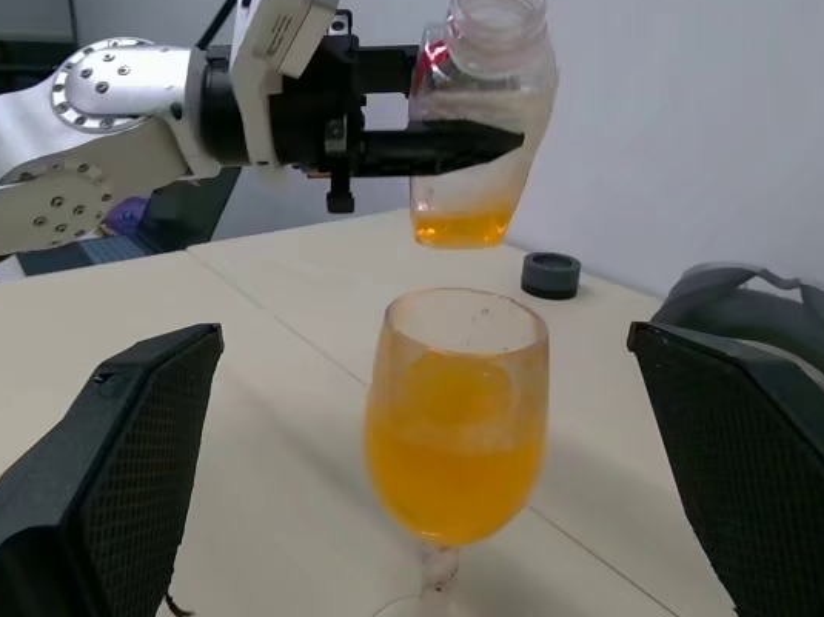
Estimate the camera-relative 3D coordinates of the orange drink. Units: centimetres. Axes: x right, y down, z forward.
(3.2, 6.1, 21.6)
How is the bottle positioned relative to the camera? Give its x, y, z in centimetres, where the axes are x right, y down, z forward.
(4.9, -7.4, 25.3)
